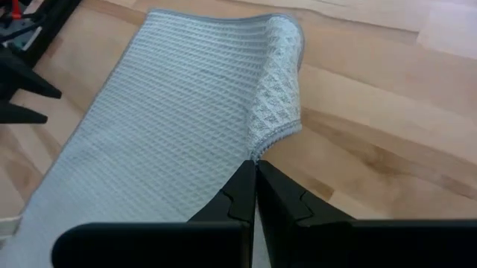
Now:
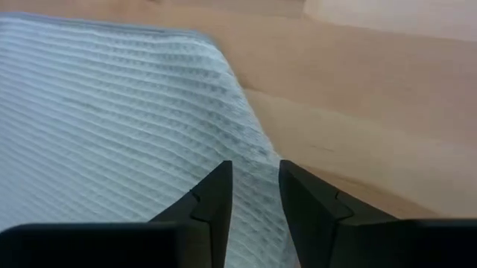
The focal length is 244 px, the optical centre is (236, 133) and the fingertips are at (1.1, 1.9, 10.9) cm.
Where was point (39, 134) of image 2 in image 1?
[173, 93]
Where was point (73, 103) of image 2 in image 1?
[209, 74]
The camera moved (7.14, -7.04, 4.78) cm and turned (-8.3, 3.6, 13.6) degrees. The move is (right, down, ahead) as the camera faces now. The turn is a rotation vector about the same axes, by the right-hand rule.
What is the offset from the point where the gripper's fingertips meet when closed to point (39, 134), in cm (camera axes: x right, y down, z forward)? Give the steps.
Same point in image 1: (173, 93)
Lens distortion: small
Corrected for the turn = (173, 93) rotated by (8.3, -3.6, -13.6) degrees = (142, 74)
Parallax in x = 142 - 39 = 103 px
Pixels from centre = 142 - 236 = -94 px
Depth = (focal length * move right - pixels from centre * move ahead) / parallax = (244 * 7.14 - (-94) * 4.78) / 103 = (1742.16 - (-449.32)) / 103 = 2191.48 / 103 = 21.3 cm
Right of the camera: about -17.4 cm
Down from the camera: about 0.1 cm
From the fingertips = (right, down, depth) - fingertips = (-17.4, 0.1, 21.3) - (1.1, 1.9, 10.9) = (-18.5, -1.8, 10.4) cm
Would the fingertips close on that exact spot? no
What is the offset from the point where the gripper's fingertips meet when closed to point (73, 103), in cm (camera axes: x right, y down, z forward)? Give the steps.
Same point in image 1: (209, 74)
Lens distortion: small
Corrected for the turn = (209, 74) rotated by (8.3, -3.6, -13.6) degrees = (174, 45)
Parallax in x = 174 - 73 = 101 px
Pixels from centre = 174 - 236 = -62 px
Depth = (focal length * move right - pixels from centre * move ahead) / parallax = (244 * 7.14 - (-62) * 4.78) / 101 = (1742.16 - (-296.36)) / 101 = 2038.52 / 101 = 20.2 cm
Right of the camera: about -13.7 cm
Down from the camera: about -2.5 cm
From the fingertips = (right, down, depth) - fingertips = (-13.7, -2.5, 20.2) - (1.1, 1.9, 10.9) = (-14.8, -4.4, 9.3) cm
Would the fingertips close on that exact spot? no
